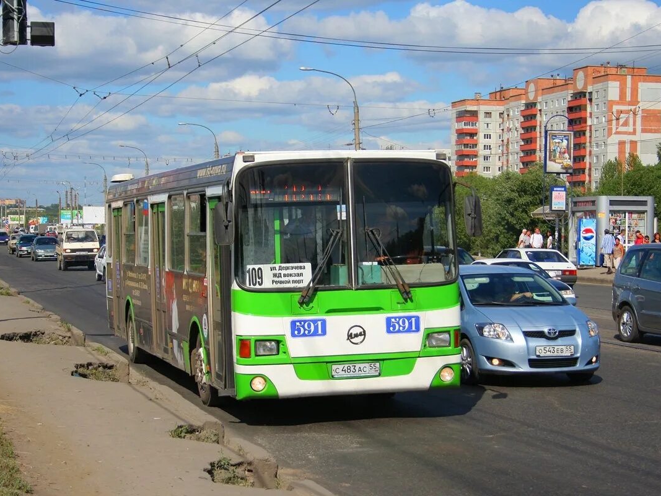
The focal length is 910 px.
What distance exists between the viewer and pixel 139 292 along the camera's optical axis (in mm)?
13110

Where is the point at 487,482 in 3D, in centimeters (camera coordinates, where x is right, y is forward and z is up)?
(115, 668, -172)

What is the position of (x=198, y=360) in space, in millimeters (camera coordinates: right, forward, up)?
(-1452, 10044, -1237)

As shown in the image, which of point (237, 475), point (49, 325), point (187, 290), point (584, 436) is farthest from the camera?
point (49, 325)

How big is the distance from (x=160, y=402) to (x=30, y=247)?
205 feet

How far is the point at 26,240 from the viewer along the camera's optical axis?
69636 millimetres

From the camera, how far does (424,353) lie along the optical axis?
8782 millimetres

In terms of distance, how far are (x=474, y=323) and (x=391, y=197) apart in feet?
9.77

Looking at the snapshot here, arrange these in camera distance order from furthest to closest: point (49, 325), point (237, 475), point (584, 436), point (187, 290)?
point (49, 325)
point (187, 290)
point (584, 436)
point (237, 475)

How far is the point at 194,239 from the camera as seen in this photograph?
10154 mm

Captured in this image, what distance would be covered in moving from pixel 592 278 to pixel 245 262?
3038cm

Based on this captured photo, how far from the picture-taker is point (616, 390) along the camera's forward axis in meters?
10.7

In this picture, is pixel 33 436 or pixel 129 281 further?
pixel 129 281

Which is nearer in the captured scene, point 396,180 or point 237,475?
point 237,475

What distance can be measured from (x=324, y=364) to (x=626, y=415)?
3202 millimetres

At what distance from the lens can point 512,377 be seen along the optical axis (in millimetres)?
12082

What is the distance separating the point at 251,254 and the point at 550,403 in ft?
12.6

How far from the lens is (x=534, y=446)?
7884 millimetres

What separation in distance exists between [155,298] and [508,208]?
52975mm

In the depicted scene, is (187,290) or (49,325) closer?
(187,290)

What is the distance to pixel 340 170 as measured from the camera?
879 centimetres

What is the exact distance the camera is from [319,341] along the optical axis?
849 centimetres

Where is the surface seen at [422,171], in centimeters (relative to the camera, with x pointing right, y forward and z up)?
(92, 903, 76)
